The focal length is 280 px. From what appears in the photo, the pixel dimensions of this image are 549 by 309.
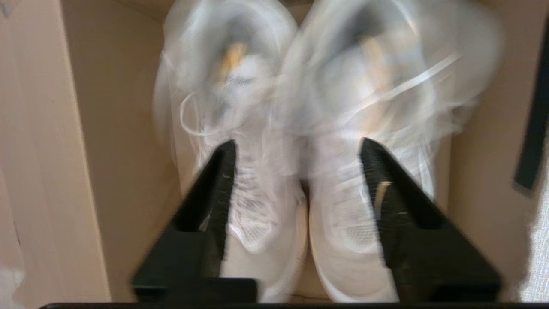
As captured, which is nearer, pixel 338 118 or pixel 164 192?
pixel 338 118

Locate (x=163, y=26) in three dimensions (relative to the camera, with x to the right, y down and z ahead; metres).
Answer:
(-0.123, -0.143, 0.303)

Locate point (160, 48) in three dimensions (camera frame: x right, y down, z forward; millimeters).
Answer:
(-127, -119, 304)

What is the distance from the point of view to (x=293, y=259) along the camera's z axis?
0.241 m

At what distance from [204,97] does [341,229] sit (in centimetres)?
15.7

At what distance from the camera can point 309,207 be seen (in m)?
0.237

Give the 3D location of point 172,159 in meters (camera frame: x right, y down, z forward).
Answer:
(-0.123, 0.003, 0.331)

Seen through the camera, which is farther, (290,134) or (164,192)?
(164,192)

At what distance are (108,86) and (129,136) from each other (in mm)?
50

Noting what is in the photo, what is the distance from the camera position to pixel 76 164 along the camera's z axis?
0.225 m

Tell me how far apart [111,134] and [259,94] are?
0.140 m

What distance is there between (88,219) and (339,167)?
21.4 cm

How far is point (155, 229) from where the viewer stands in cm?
30.2

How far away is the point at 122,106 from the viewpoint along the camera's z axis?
259 millimetres

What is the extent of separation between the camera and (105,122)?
0.242 m

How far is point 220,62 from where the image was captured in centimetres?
22.8

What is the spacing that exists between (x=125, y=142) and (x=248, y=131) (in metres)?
0.126

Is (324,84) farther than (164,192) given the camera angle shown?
No

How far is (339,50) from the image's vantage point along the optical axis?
197 mm

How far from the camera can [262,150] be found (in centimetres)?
22.8
